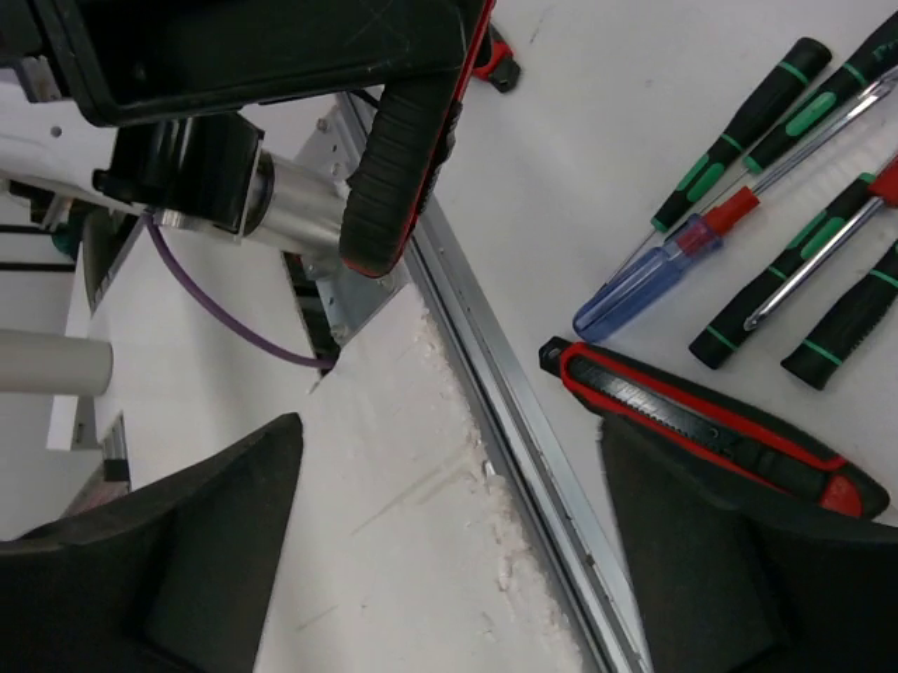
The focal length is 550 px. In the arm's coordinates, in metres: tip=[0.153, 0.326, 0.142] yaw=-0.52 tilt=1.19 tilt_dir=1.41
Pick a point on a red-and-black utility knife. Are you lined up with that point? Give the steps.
Red-and-black utility knife: at (716, 426)
Going straight down, the gripper lands at: (663, 439)
Gap right in the image ≈ 0.028 m
Gap up in the image ≈ 0.005 m
Image right, in the arm's axes = (cos(yaw), sin(yaw)) = (cos(-0.52), sin(-0.52)) = (0.868, -0.497)
Image up, in the arm's axes = (-sin(yaw), cos(yaw)) = (0.497, 0.868)
Move = gap right × image right + gap up × image up = 0.028 × (0.868, -0.497) + 0.005 × (0.497, 0.868) = (0.027, -0.010) m
Target = tip + move = (0.153, 0.326) + (0.027, -0.010) = (0.180, 0.316) m
Distance to move = √(0.027² + (-0.010)²) = 0.029 m
Lined up (within 0.02 m)? 0.029 ≥ 0.02, so no
